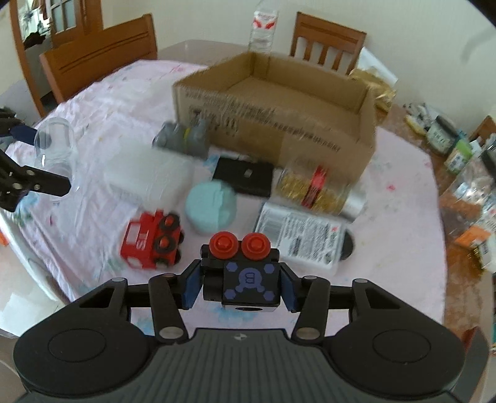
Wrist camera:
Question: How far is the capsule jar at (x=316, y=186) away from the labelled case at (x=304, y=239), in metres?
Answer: 0.055

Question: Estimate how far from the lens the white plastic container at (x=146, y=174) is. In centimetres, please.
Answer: 20.9

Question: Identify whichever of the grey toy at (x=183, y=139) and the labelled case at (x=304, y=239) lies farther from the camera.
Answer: grey toy

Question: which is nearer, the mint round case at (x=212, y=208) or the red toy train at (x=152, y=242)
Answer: red toy train

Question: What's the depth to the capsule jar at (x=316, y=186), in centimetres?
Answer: 22.0

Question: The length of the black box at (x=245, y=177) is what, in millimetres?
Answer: 68

